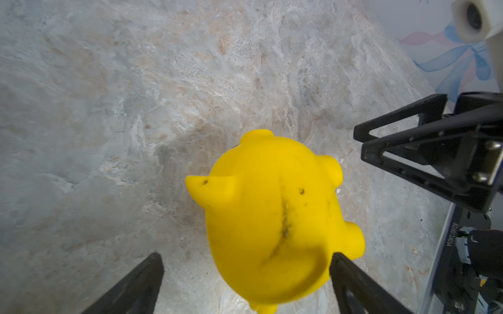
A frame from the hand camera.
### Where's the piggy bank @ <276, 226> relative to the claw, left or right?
Right

